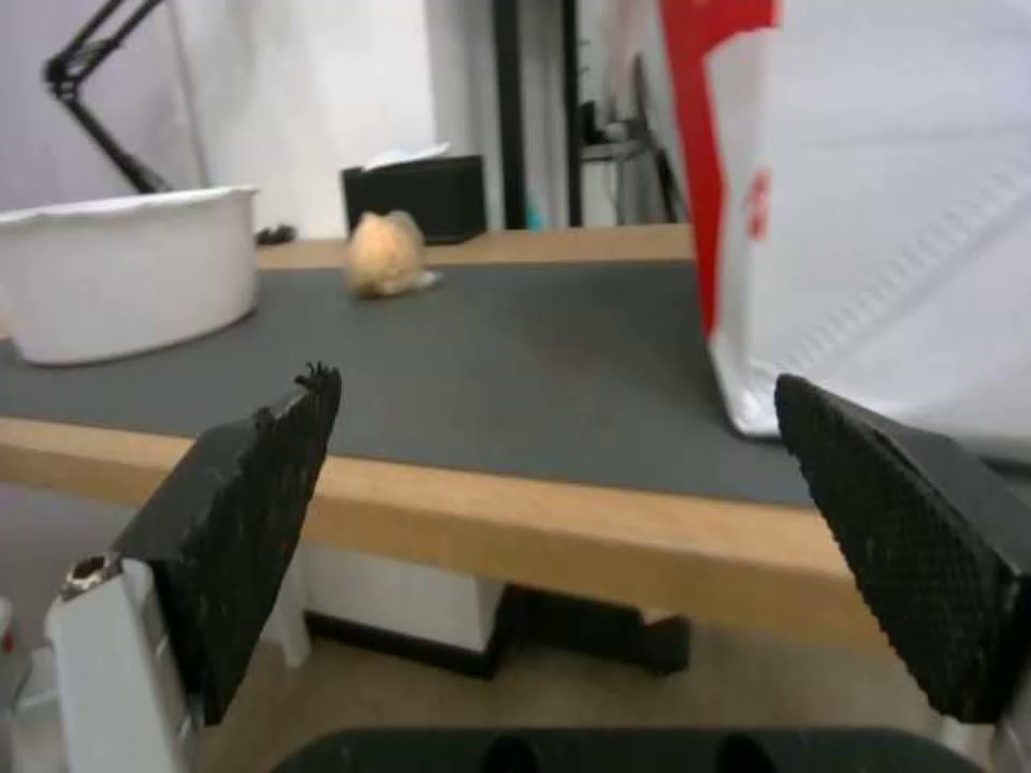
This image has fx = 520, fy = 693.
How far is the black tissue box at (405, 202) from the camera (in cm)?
81.6
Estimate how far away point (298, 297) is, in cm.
56.6
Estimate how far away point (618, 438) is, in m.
0.24
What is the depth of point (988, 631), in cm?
6.9
